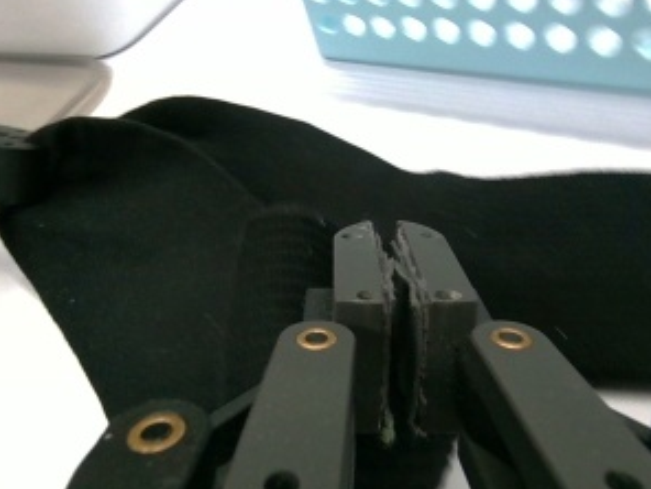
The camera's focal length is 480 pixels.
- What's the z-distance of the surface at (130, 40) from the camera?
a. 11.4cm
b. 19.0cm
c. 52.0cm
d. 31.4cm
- d
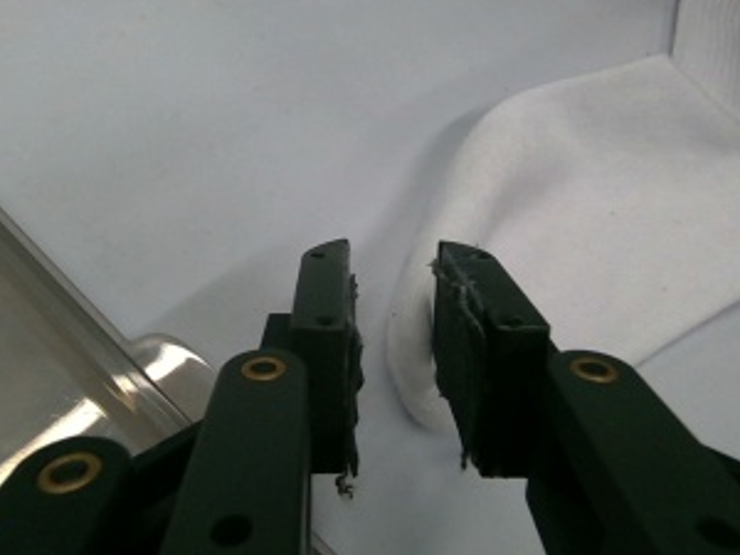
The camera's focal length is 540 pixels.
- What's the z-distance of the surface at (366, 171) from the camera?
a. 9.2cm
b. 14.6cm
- b
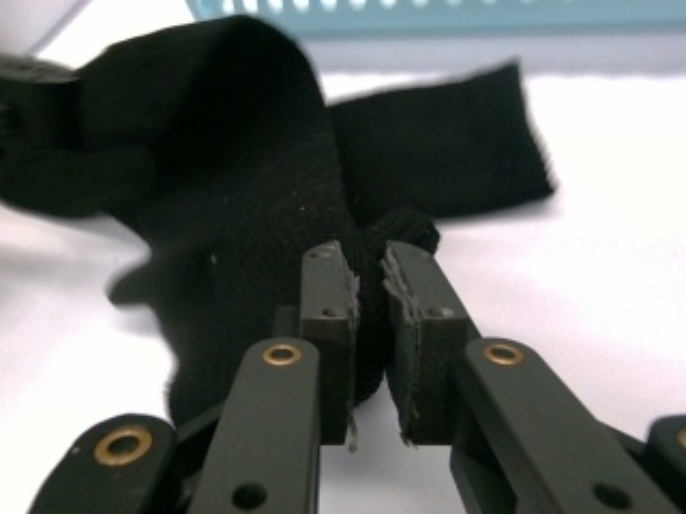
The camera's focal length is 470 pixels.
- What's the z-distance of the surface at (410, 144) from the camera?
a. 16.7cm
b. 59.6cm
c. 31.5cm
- a
